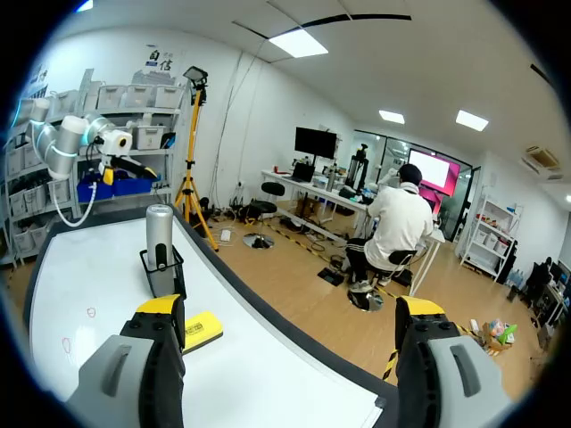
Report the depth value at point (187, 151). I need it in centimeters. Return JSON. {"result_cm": 212.7}
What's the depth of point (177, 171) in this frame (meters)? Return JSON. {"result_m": 2.102}
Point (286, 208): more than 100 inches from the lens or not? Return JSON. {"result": true}
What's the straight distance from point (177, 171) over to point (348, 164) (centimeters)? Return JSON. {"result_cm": 514.5}
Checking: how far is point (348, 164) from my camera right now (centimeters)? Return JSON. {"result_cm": 580.6}
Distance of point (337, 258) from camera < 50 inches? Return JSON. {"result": false}
